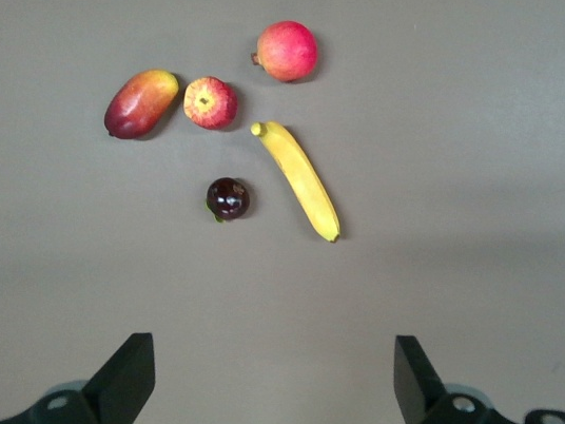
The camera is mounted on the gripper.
Q1. A scan reads the image's pixels row by row starting from the top. Which does it reach first, the banana or the apple?
A1. The apple.

Q2. Approaching the apple to sweep it over to the banana: come at it from the left or right, in camera terms?
A2. Left.

Q3. To stop the apple from being pushed sideways into the banana, which side of the apple should a stopper go on, left or right, as the camera sees it?
A3. Right.

